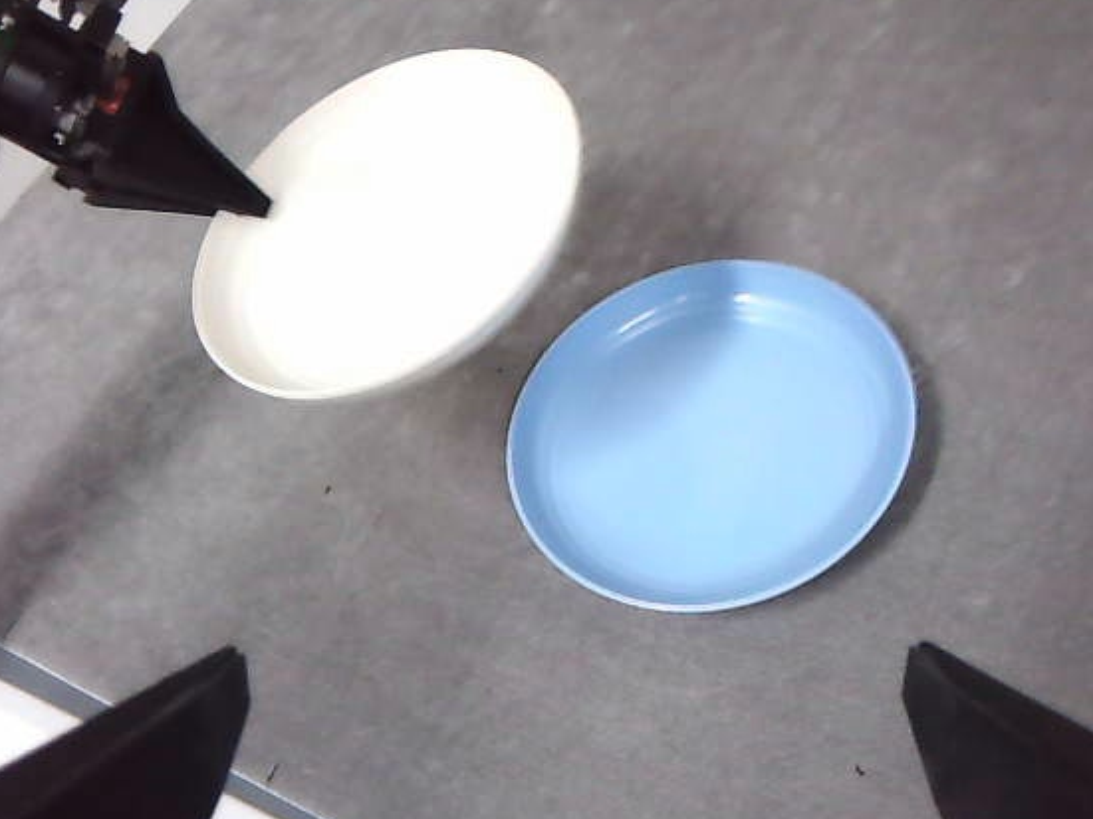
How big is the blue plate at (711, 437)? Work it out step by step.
Actual size ≈ 19.9 cm
Opposite edges: (527, 529), (897, 343)
Apparent size = √((897 − 527)² + (529 − 343)²) = 414 px
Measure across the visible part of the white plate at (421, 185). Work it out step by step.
Actual size ≈ 19.4 cm
Opposite edges: (209, 350), (572, 108)
Apparent size = √((572 − 209)² + (350 − 108)²) = 436 px
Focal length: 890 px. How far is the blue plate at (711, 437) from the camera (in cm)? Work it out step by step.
Distance from the camera = focal length × actual size / apparent size = 890 × 19.9 / 414 = 42.8 cm
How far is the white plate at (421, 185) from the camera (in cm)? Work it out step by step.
Distance from the camera = focal length × actual size / apparent size = 890 × 19.4 / 436 = 39.6 cm
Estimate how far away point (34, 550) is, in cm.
56.1
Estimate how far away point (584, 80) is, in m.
0.63
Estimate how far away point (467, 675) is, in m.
0.43
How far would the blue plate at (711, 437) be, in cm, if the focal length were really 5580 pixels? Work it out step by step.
Distance from the camera = focal length × actual size / apparent size = 5580 × 19.9 / 414 = 268.2 cm
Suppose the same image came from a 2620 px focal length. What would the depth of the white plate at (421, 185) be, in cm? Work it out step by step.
Distance from the camera = focal length × actual size / apparent size = 2620 × 19.4 / 436 = 116.6 cm
